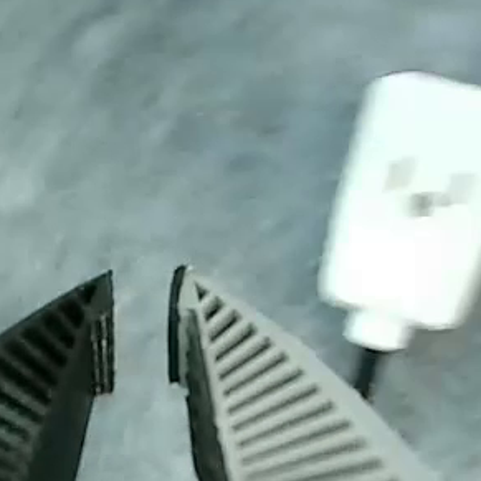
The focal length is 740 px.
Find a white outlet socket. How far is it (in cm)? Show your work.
Pixel: (427, 200)
Edges: (385, 352), (462, 84)
Size in the image = sqrt((462 - 385)^2 + (352 - 84)^2) = 279 px
Physical size ≈ 5.7 cm
Depth = focal length * physical size / size in the image = 740 * 5.7 / 279 = 15.1 cm
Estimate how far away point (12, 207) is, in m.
0.191
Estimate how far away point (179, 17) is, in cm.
17.6
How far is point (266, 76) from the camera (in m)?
0.173
